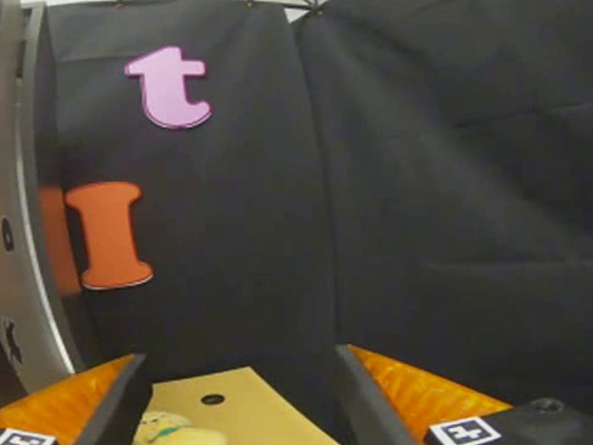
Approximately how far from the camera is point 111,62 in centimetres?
87.1

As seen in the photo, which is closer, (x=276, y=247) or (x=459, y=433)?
(x=459, y=433)

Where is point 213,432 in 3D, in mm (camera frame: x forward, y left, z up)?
(661, 145, -468)

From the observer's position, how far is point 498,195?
0.807 meters

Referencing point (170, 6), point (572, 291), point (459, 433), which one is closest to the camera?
point (459, 433)

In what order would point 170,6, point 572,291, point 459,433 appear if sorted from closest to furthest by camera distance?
point 459,433 < point 572,291 < point 170,6

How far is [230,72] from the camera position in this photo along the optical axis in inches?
39.63

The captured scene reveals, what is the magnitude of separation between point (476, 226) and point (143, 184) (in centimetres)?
79.7

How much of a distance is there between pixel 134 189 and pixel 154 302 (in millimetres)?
331

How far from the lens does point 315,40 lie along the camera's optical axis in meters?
1.107

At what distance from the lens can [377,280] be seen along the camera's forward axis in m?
1.067

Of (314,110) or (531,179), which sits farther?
(314,110)

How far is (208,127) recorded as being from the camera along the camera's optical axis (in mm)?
985

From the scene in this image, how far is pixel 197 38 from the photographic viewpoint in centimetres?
97.4

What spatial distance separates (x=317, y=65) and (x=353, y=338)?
36.84 inches

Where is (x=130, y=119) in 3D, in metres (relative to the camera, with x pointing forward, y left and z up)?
(0.897, 0.404, 0.297)

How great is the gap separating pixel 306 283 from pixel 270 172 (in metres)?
0.369

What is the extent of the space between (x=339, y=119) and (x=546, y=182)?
1.968 ft

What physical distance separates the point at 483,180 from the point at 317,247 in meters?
0.501

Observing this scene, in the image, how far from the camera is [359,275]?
110.5 centimetres

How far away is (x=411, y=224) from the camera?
977 mm

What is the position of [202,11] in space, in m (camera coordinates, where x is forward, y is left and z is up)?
(0.985, 0.249, 0.707)
